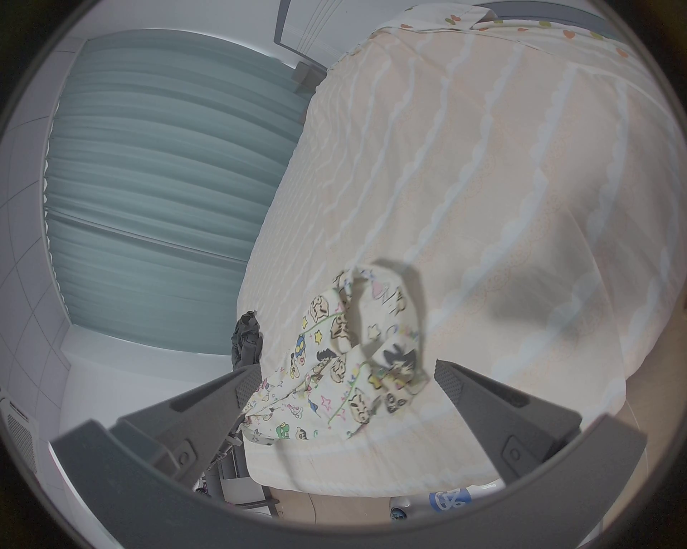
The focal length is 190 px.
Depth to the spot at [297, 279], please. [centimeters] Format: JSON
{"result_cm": 48.3}
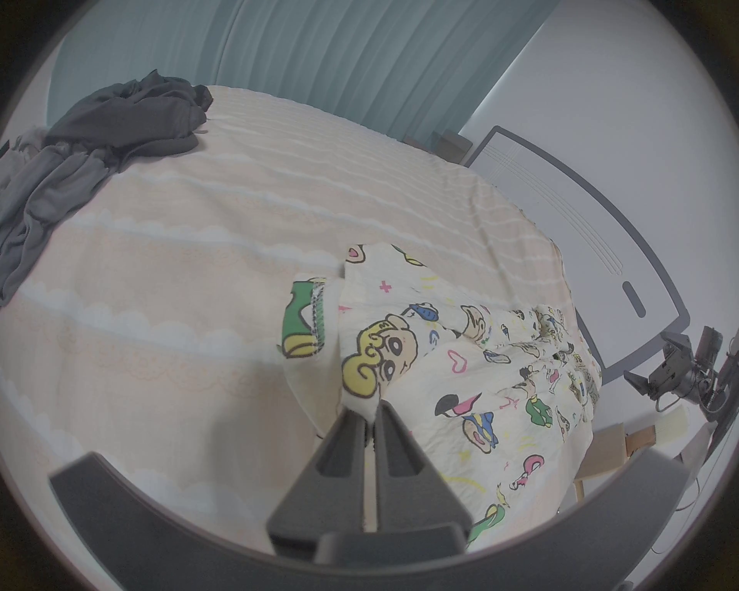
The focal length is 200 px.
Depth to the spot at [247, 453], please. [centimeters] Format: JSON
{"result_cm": 6.8}
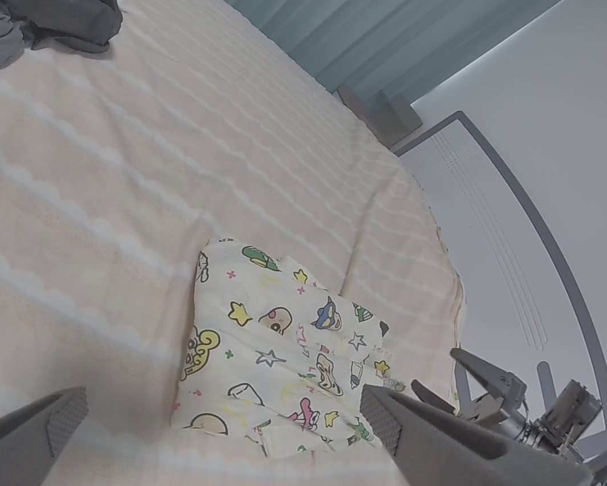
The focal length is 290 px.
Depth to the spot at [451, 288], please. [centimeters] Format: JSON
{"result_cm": 80.6}
